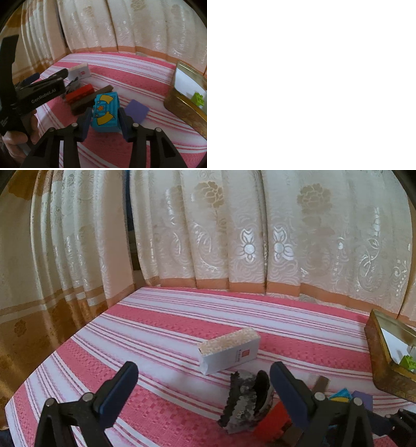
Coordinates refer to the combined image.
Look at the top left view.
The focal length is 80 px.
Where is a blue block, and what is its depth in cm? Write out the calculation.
Location: (106, 111)
Edges: (92, 113), (118, 111)
Apparent span = sqrt((118 - 92)**2 + (113 - 111)**2) = 26 px
True span ~ 3.5 cm
Distance = focal length * true span / apparent span = 80 * 3.5 / 26 = 10.8 cm
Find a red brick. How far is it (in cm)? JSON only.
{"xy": [80, 94], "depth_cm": 15.6}
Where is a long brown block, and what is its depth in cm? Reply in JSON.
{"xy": [90, 98], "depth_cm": 15.1}
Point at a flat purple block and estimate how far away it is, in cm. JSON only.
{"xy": [137, 111], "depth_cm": 12.3}
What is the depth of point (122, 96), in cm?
17.6
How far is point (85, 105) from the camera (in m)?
0.15
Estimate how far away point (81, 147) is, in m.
0.10
